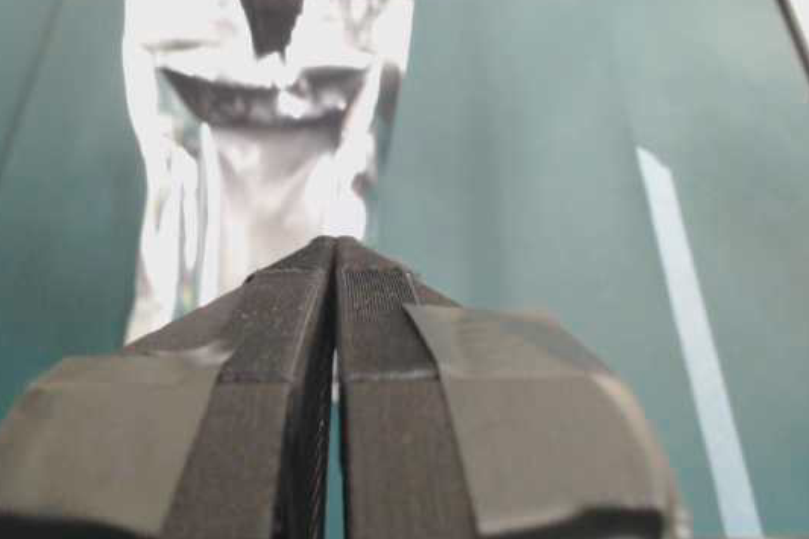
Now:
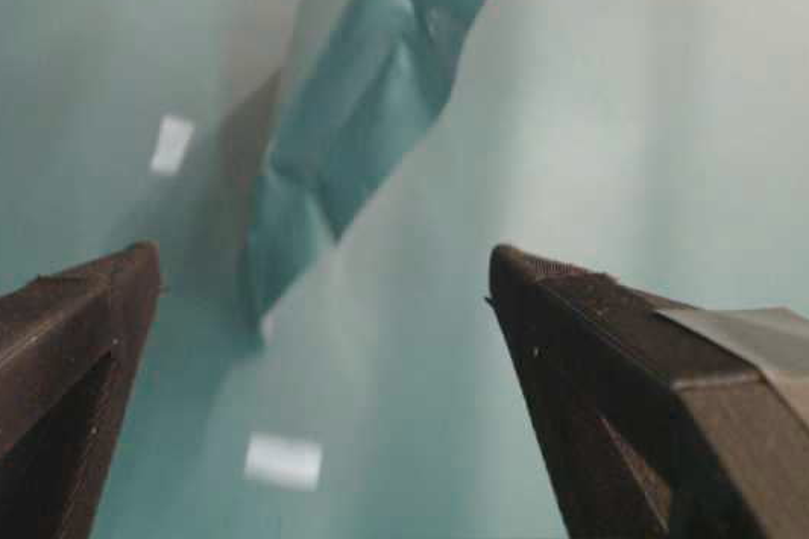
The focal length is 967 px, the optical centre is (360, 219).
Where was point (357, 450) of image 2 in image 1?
out of view
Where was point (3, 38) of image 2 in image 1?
[22, 388]
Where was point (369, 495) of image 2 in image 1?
out of view
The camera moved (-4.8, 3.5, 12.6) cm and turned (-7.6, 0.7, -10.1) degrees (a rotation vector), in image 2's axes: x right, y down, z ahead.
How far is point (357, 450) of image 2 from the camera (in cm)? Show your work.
In image 1: out of view, so can't triangulate
Depth by eye ~ 18.9 cm
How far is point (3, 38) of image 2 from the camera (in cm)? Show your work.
In image 1: (22, 388)
Lens distortion: small
Corrected for the turn = (22, 388) rotated by (7.6, -0.7, 10.1) degrees = (-1, 197)
Disparity in y = 197 - 38 = 159 px
Pixels from centre = 197 - 219 = -22 px
Depth = (focal length * move down - pixels from centre * move ahead) / disparity = (967 * 3.5 - (-22) * 12.6) / 159 = (3384.5 - (-277.2)) / 159 = 3661.7 / 159 = 23.0 cm
